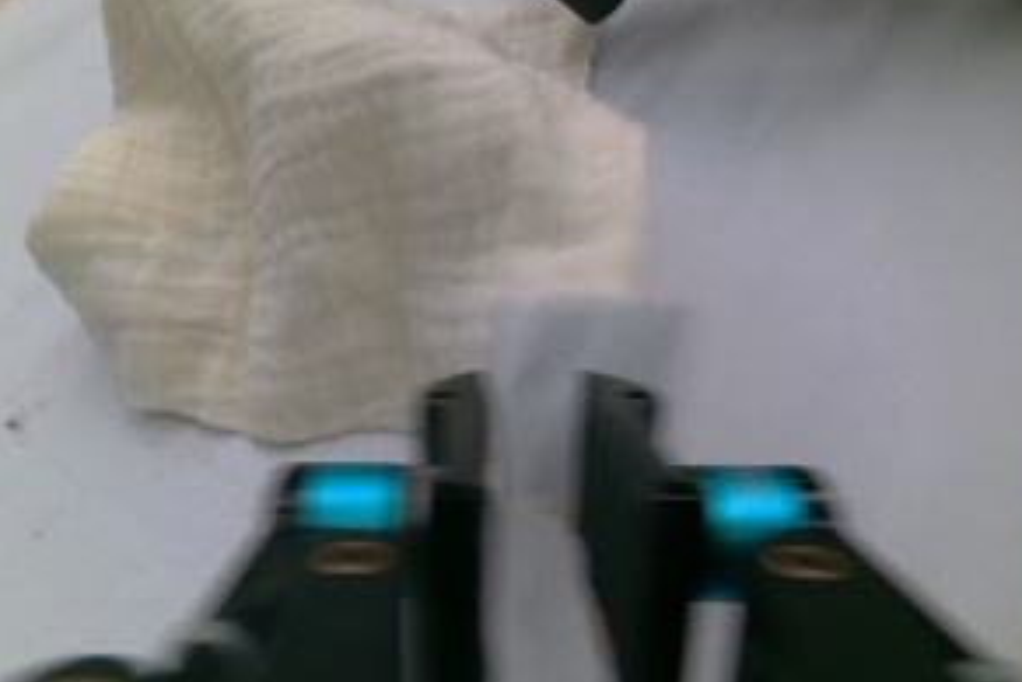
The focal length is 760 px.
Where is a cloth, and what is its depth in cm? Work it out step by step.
Location: (362, 169)
Edges: (40, 211), (642, 211)
Apparent size = 642 − 40 = 602 px
Actual size ≈ 15.8 cm
Distance from the camera = focal length × actual size / apparent size = 760 × 15.8 / 602 = 19.9 cm
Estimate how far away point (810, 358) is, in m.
0.200
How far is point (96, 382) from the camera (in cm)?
23.4
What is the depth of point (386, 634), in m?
0.062
